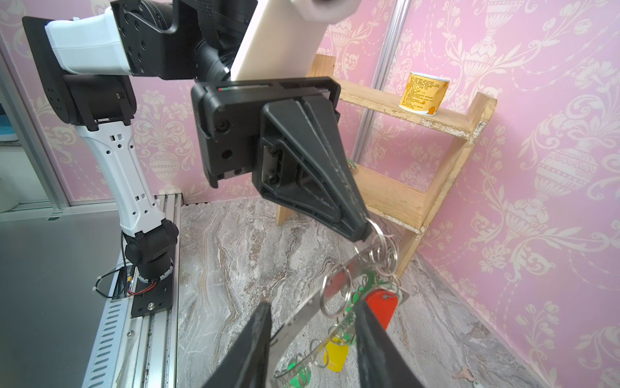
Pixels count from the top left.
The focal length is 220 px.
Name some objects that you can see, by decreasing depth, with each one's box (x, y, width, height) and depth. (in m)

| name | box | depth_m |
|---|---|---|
| wooden shelf | [352, 165, 73, 68] | 0.572 |
| wooden shelf | [335, 79, 138, 60] | 0.410 |
| yellow plastic object | [399, 73, 50, 43] | 0.408 |

